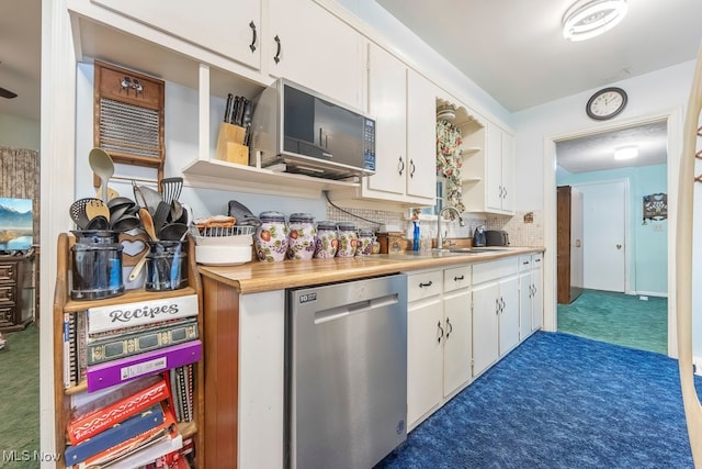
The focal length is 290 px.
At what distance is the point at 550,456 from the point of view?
1337 millimetres

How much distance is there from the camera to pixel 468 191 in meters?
3.03

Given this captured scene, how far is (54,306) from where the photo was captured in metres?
0.83

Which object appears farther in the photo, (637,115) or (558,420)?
(637,115)

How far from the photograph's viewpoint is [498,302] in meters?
2.20

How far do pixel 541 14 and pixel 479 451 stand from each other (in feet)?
8.67

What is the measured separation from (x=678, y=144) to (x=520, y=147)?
4.06 feet

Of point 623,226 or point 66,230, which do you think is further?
point 623,226

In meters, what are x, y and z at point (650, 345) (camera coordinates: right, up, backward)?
(2.75, -1.01, -2.66)

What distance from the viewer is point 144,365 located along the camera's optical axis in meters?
0.91

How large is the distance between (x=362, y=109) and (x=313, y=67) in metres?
0.36

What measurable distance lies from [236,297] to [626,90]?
12.5ft

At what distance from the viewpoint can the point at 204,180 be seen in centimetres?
134

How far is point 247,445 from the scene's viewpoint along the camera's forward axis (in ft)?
2.84

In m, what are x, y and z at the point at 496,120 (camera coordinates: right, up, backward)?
(1.52, 1.19, -3.03)

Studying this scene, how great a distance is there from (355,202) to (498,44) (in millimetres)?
1730

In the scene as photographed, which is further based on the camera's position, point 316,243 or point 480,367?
point 480,367

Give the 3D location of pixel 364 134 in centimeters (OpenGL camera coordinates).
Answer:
(7, 53, -154)

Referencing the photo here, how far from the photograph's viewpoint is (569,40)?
1997 mm

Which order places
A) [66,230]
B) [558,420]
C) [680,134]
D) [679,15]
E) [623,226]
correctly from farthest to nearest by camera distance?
1. [623,226]
2. [680,134]
3. [679,15]
4. [558,420]
5. [66,230]

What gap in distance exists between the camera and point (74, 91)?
1049mm

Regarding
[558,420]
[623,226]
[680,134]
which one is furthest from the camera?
[623,226]

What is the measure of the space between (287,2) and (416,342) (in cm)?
173
